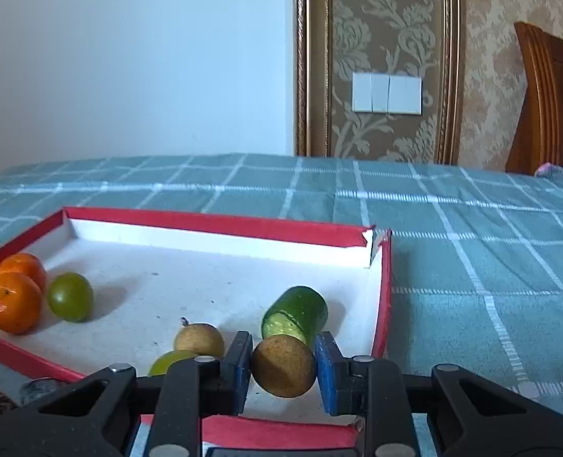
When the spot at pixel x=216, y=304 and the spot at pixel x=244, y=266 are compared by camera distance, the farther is the spot at pixel x=244, y=266.
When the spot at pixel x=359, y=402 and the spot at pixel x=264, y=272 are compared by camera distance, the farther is the spot at pixel x=264, y=272.
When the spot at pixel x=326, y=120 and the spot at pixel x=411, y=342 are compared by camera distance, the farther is the spot at pixel x=326, y=120.
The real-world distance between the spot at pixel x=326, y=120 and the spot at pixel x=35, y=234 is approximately 25.6 in.
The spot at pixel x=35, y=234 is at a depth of 12.5 in.
